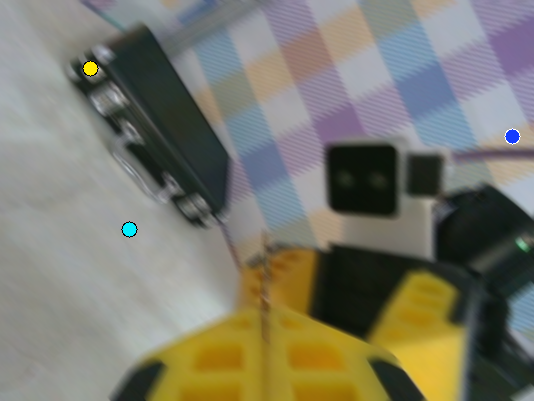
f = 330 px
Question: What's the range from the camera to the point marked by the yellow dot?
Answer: 39.4 cm.

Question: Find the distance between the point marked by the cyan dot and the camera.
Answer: 40.2 cm.

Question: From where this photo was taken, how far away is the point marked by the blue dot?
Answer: 59.7 cm.

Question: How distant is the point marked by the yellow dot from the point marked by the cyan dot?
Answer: 20.0 cm.

